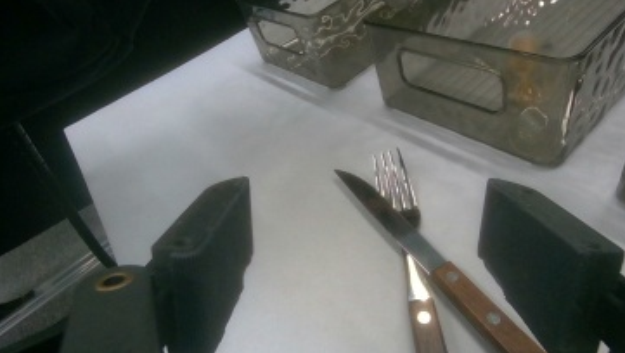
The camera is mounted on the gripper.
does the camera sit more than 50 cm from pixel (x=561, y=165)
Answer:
No.
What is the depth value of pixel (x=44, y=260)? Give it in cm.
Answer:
Looks like 143.1 cm.
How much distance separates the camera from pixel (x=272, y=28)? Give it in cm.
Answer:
Looks like 39.2 cm.
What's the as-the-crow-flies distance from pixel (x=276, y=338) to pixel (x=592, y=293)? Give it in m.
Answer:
Around 0.171 m, point to point.
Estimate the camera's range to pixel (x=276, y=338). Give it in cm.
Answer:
Depth: 20.5 cm.
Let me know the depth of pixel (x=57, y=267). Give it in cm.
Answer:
Approximately 137.6 cm.
